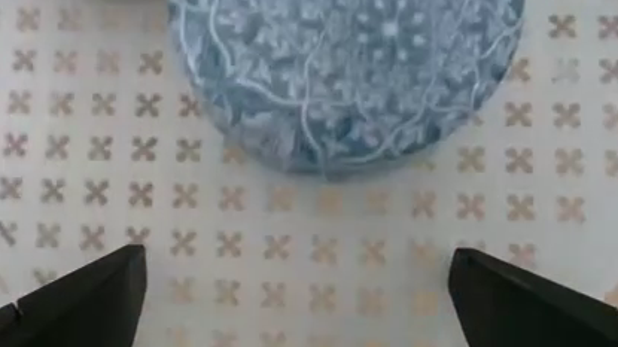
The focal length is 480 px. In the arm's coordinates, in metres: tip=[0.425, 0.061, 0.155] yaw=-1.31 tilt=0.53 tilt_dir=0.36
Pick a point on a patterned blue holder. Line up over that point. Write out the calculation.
Patterned blue holder: at (347, 9)
Where the gripper would land: (295, 268)
Gap right in the picture ≈ 0.008 m
Gap up in the picture ≈ 0.043 m
Picture right, in the arm's axes = (cos(yaw), sin(yaw)) = (cos(-1.31), sin(-1.31)) = (0.258, -0.966)
Picture up, in the arm's axes = (-sin(yaw), cos(yaw)) = (0.966, 0.258)
Move = gap right × picture right + gap up × picture up = 0.008 × (0.258, -0.966) + 0.043 × (0.966, 0.258) = (0.044, 0.003) m
Goal = tip + move = (0.425, 0.061) + (0.044, 0.003) = (0.469, 0.064) m
Distance to move = √(0.044² + 0.003²) = 0.044 m
Lined up before moving (within 0.02 m)? 0.044 ≥ 0.02, so no
